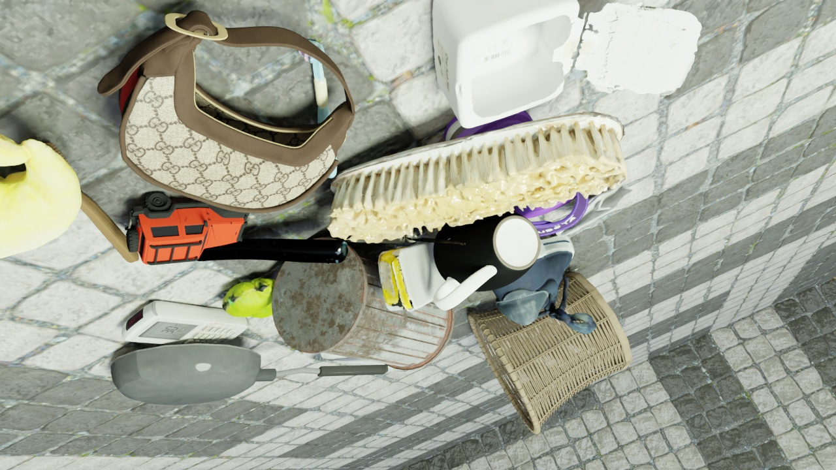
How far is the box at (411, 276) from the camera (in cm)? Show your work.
Edges: (405, 247), (418, 308)
Physical size parallel to the image plane ≈ 7.0 cm
Apparent size = sqrt((418 - 405)^2 + (308 - 247)^2) = 62 px
Focal length ≈ 600 px
Distance from the camera = focal length * physical size / apparent size = 600 * 7.0 / 62 = 67.7 cm
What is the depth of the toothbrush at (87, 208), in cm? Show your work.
Edges: (45, 142), (137, 260)
Physical size parallel to the image plane ≈ 11.9 cm
Apparent size = sqrt((137 - 45)^2 + (260 - 142)^2) = 150 px
Distance from the camera = focal length * physical size / apparent size = 600 * 11.9 / 150 = 47.6 cm
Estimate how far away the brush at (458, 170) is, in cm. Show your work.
Edges: (331, 208), (620, 145)
Physical size parallel to the image plane ≈ 26.1 cm
Apparent size = sqrt((620 - 331)^2 + (208 - 145)^2) = 296 px
Distance from the camera = focal length * physical size / apparent size = 600 * 26.1 / 296 = 52.9 cm
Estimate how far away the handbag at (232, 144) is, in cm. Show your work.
Edges: (97, 92), (350, 92)
Physical size parallel to the image plane ≈ 17.3 cm
Apparent size = 350 - 97 = 253 px
Distance from the camera = focal length * physical size / apparent size = 600 * 17.3 / 253 = 41.0 cm
